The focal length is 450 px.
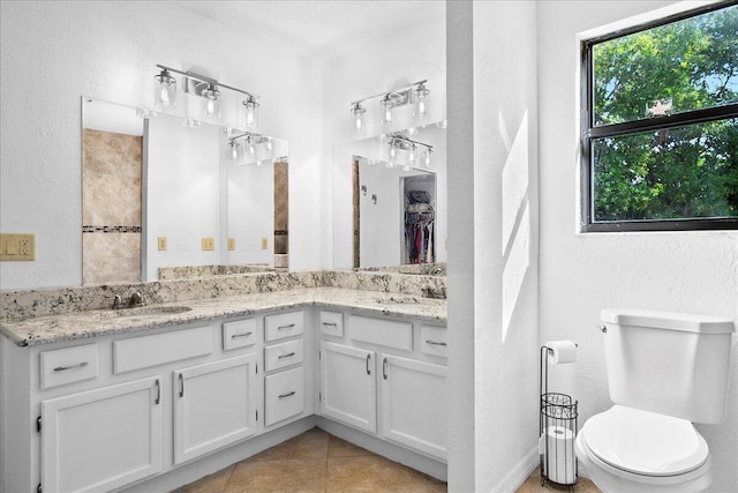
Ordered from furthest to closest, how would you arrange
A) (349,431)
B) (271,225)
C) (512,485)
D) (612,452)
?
(271,225) > (349,431) > (512,485) > (612,452)

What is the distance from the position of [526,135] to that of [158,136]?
80.7 inches

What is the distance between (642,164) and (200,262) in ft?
8.29

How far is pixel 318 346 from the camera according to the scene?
2.77 metres

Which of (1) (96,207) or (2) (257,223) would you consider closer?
(1) (96,207)

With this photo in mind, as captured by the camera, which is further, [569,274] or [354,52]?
[354,52]

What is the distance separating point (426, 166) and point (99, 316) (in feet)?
6.60

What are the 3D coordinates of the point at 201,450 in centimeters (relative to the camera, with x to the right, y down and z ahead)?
(-82, 100, 219)

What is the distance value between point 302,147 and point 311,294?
3.79ft

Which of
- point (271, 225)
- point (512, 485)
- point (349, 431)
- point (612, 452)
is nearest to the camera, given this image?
point (612, 452)

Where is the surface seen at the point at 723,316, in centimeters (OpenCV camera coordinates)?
(147, 29, 185)

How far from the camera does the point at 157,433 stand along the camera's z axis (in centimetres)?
203

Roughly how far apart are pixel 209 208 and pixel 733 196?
275 centimetres

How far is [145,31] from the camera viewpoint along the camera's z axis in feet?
8.35

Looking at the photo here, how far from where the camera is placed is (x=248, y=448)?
250cm

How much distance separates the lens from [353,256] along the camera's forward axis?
3.29 meters

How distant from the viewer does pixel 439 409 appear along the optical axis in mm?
2168

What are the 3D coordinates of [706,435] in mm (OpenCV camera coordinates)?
(1425, 799, 1884)

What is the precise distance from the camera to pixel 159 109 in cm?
260

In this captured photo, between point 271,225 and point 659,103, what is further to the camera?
point 271,225

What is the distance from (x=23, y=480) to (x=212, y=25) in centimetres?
261

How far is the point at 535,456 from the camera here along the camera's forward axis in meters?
2.26

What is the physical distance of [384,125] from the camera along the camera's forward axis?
310 cm
